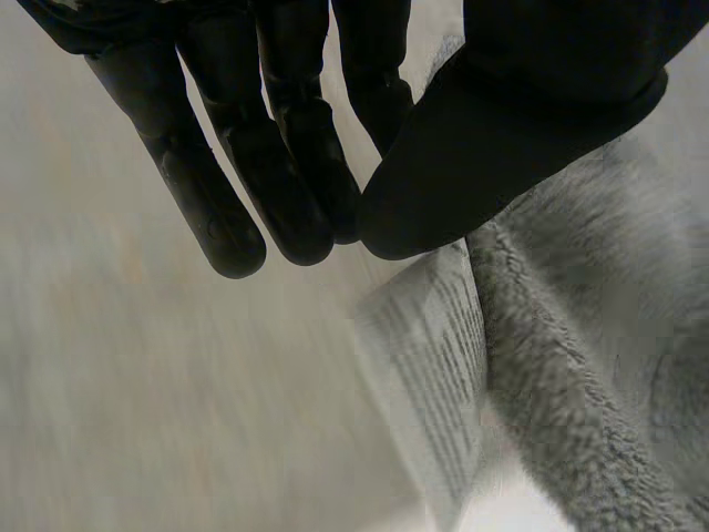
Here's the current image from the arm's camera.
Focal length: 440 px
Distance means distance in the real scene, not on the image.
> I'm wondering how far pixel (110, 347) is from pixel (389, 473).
~40 cm
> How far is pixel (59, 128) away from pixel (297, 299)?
Around 39 cm.
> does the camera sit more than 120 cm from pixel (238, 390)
no
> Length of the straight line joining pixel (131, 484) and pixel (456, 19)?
They're about 83 cm apart.
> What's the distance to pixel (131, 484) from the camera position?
Around 52 cm.
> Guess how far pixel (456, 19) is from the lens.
I'd estimate 71 cm.
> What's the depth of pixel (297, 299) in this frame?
Close to 59 cm.
